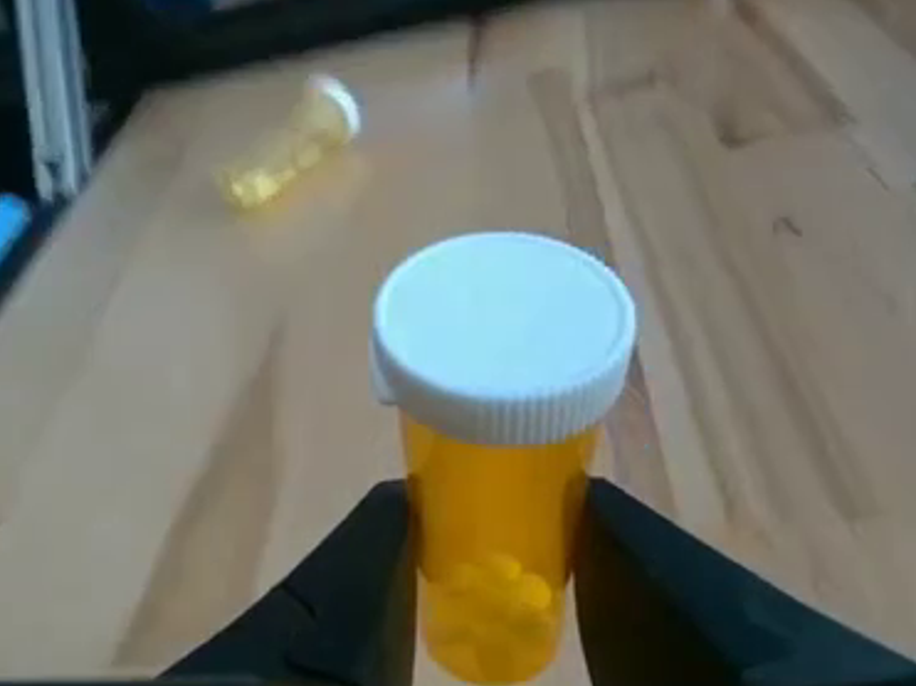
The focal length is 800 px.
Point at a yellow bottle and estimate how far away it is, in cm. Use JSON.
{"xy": [322, 127], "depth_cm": 32.9}
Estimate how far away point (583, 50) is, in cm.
35.5
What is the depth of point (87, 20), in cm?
41.7
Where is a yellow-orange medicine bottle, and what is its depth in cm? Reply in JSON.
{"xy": [502, 309], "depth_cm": 8.4}
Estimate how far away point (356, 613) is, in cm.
6.9
